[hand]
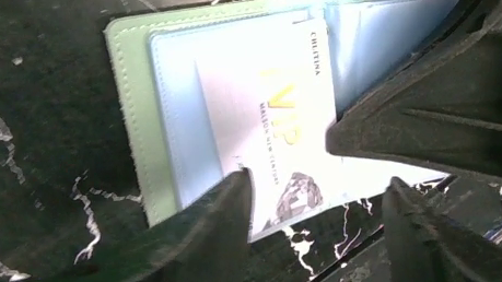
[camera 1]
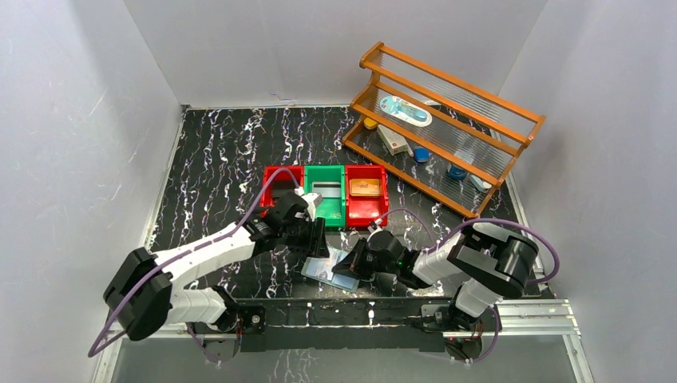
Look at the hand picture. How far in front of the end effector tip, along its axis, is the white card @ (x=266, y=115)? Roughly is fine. 43 millimeters
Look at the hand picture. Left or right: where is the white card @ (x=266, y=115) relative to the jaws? left
